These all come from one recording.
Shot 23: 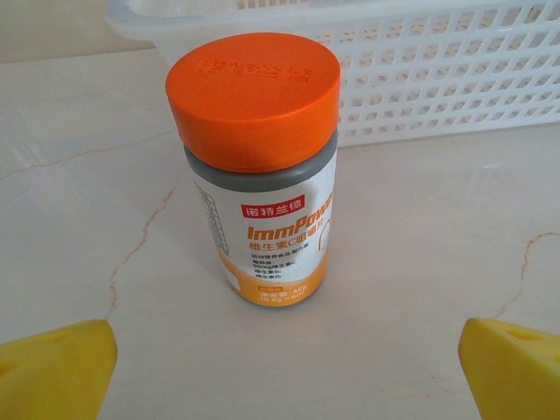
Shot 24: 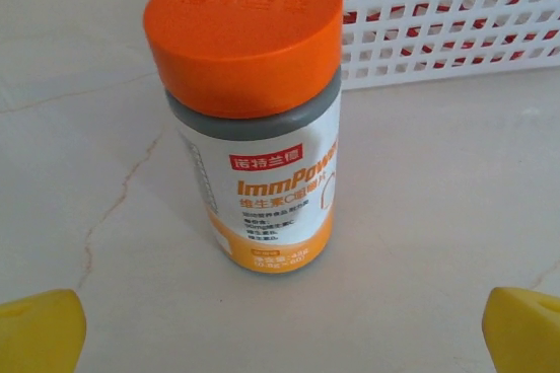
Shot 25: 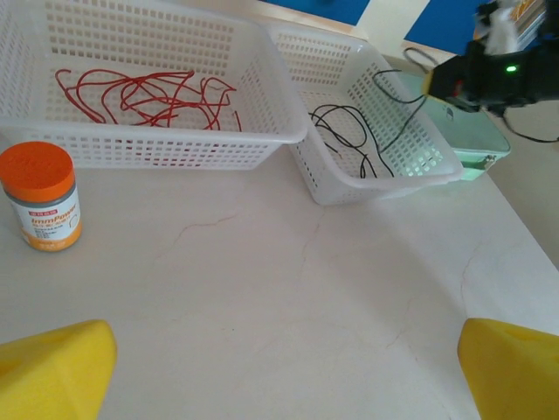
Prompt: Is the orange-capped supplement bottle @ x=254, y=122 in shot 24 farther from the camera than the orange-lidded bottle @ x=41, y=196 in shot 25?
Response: No

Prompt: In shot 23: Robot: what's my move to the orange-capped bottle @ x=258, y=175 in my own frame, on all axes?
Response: 0.3 in to the left, then 1.5 in up, then 0.9 in forward

